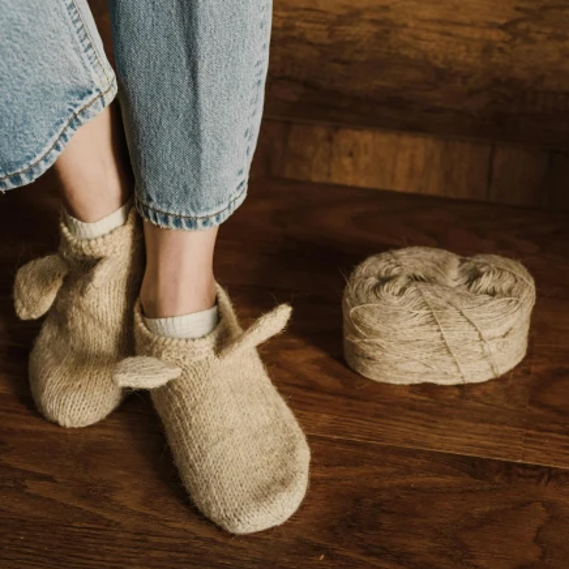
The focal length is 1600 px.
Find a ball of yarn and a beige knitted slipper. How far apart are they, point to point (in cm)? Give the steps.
Ball of yarn: pixel (436, 316), depth ≈ 133.1 cm
Beige knitted slipper: pixel (225, 418), depth ≈ 126.1 cm
Difference in the image plane ≈ 19.1 cm
Depth difference = 133.1 - 126.1 = 7.0 cm
Distance = sqrt(difference in the image plane^2 + depth difference^2) = sqrt(19.1^2 + 7.0^2) = 20.3 cm
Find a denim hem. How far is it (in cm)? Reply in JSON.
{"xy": [48, 150], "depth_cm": 111.9}
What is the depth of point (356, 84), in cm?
157.6
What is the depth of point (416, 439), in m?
1.315
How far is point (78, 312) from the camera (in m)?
1.318
